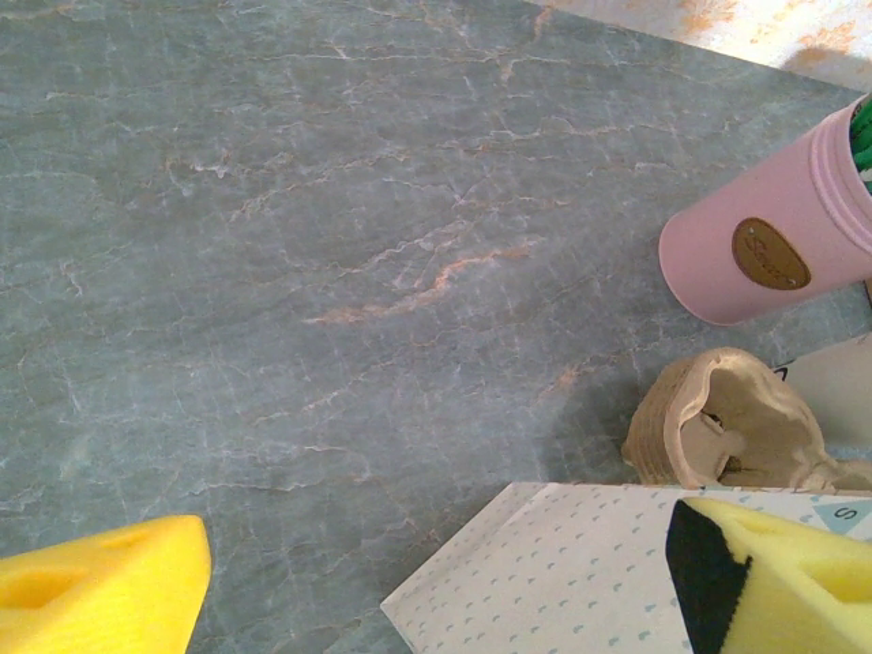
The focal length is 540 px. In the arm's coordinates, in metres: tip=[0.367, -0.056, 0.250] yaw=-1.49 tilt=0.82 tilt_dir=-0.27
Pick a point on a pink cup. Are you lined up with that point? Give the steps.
Pink cup: at (733, 269)
Where the gripper would land, going straight down: (302, 510)
Gap right in the picture ≈ 0.282 m
Gap up in the picture ≈ 0.158 m
Picture right, in the arm's axes = (cos(yaw), sin(yaw)) = (cos(-1.49), sin(-1.49)) = (0.081, -0.997)
Picture up, in the arm's axes = (-sin(yaw), cos(yaw)) = (0.997, 0.081)
Move = gap right × picture right + gap up × picture up = 0.282 × (0.081, -0.997) + 0.158 × (0.997, 0.081) = (0.180, -0.268) m
Goal = tip + move = (0.367, -0.056) + (0.180, -0.268) = (0.547, -0.324) m
Length of the move = √(0.180² + (-0.268)²) = 0.323 m
Lined up (within 0.02 m)? 0.323 ≥ 0.02, so no
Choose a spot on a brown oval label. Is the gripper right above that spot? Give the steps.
Brown oval label: at (765, 255)
Where the gripper would land, going straight down: (302, 510)
Gap right in the picture ≈ 0.282 m
Gap up in the picture ≈ 0.157 m
Picture right, in the arm's axes = (cos(yaw), sin(yaw)) = (cos(-1.49), sin(-1.49)) = (0.081, -0.997)
Picture up, in the arm's axes = (-sin(yaw), cos(yaw)) = (0.997, 0.081)
Move = gap right × picture right + gap up × picture up = 0.282 × (0.081, -0.997) + 0.157 × (0.997, 0.081) = (0.179, -0.268) m
Goal = tip + move = (0.367, -0.056) + (0.179, -0.268) = (0.546, -0.324) m
Length of the move = √(0.179² + (-0.268)²) = 0.322 m
Lined up (within 0.02 m)? 0.322 ≥ 0.02, so no
